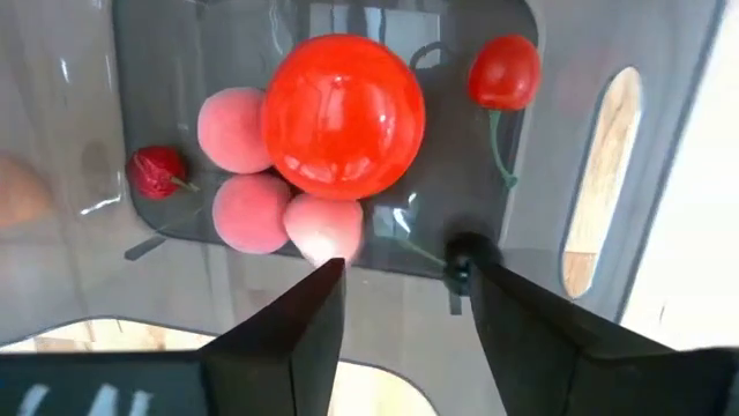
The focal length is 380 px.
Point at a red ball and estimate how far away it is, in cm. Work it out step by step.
Pixel: (342, 109)
Opposite edges: (343, 35), (343, 199)
Span in the image = 199 - 35 = 164 px
True span ≈ 5.0 cm
Distance from the camera = focal length × true span / span in the image = 380 × 5.0 / 164 = 11.6 cm
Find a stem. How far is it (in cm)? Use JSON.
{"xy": [509, 178], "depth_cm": 15.2}
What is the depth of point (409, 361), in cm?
18.5
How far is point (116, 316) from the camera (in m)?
0.20
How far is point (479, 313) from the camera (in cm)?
9.6
